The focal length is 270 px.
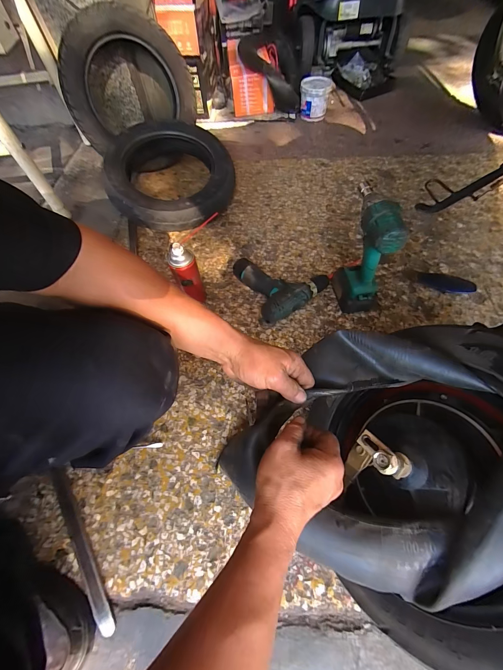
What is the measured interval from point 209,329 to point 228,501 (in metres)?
0.34

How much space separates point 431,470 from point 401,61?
171.7 cm

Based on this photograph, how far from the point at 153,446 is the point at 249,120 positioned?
122.0 cm

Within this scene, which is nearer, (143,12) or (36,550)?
(36,550)

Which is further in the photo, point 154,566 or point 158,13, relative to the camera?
point 158,13

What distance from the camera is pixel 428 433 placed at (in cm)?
33.9

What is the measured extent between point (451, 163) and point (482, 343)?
931 millimetres

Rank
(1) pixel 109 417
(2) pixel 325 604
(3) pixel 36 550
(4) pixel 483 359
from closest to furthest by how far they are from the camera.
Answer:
(1) pixel 109 417 < (4) pixel 483 359 < (2) pixel 325 604 < (3) pixel 36 550

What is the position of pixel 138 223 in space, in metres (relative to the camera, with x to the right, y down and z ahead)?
(-0.328, -0.325, 0.786)

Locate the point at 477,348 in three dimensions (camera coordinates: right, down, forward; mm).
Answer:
(271, 16, 326)

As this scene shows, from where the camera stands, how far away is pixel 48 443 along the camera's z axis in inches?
9.09

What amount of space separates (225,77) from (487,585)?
1.72m

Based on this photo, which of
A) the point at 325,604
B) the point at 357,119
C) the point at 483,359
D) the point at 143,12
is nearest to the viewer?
the point at 483,359

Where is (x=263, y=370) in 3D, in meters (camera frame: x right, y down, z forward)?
(0.013, 0.041, 0.312)

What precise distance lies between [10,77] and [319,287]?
41.40 inches

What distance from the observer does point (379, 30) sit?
3.785 ft

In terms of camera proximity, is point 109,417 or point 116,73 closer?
point 109,417

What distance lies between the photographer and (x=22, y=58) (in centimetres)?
78.5

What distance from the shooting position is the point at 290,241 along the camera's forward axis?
2.561ft

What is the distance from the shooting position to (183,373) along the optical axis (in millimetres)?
599

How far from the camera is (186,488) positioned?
49.0 centimetres

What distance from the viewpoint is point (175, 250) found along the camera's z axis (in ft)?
1.80

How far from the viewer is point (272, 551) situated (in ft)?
0.70
